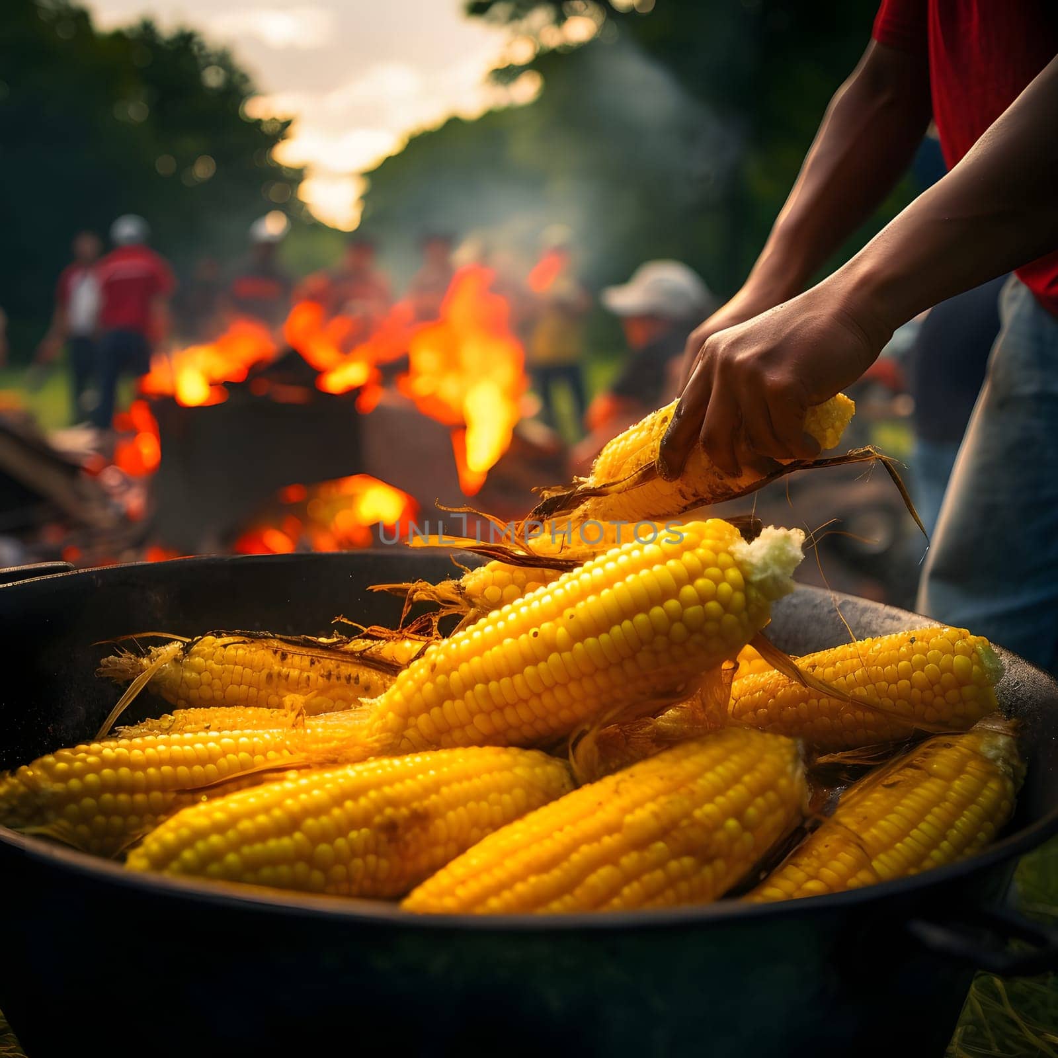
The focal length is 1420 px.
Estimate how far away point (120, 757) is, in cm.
92.2
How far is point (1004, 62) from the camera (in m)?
1.10
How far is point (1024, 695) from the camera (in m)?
1.00
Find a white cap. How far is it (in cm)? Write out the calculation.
Position in the image: (660, 292)
Edges: (602, 295), (708, 291)
Apparent size = sqrt((708 - 602)**2 + (295 - 291)**2) = 106 px
Real size ~ 24.0 cm
Distance = focal length * real size / apparent size = 1420 * 24.0 / 106 = 321.5 cm
